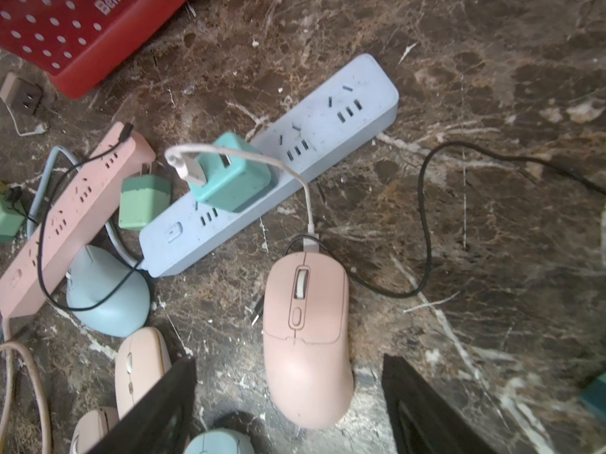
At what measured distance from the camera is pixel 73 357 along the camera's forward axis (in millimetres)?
275

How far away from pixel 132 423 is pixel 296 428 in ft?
0.53

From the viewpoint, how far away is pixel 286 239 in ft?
0.69

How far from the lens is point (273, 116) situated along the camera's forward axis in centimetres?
22.8

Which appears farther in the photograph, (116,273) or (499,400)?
(116,273)

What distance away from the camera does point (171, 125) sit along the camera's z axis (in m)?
0.27

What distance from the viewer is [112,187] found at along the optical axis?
0.25 metres

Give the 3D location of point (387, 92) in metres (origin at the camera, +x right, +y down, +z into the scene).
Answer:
(0.054, -0.081, 0.171)

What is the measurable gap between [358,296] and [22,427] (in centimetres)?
41.8

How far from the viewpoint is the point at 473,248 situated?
170mm

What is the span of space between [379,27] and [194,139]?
0.19 meters

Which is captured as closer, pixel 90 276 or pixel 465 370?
pixel 465 370

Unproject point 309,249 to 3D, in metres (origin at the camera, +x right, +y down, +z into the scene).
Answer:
(0.004, 0.016, 0.196)

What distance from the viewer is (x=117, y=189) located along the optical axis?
253 millimetres

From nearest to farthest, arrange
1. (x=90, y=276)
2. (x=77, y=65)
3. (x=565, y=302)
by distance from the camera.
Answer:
(x=565, y=302) < (x=90, y=276) < (x=77, y=65)

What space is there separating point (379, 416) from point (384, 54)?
0.24 metres

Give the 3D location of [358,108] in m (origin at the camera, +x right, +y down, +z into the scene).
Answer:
(0.037, -0.074, 0.175)

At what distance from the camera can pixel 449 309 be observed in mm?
170

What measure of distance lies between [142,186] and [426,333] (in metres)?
0.26

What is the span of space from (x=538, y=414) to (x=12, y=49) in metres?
0.50

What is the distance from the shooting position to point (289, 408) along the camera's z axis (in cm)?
15.9

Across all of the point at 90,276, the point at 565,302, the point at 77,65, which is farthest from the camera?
the point at 77,65

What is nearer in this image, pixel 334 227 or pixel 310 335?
pixel 310 335
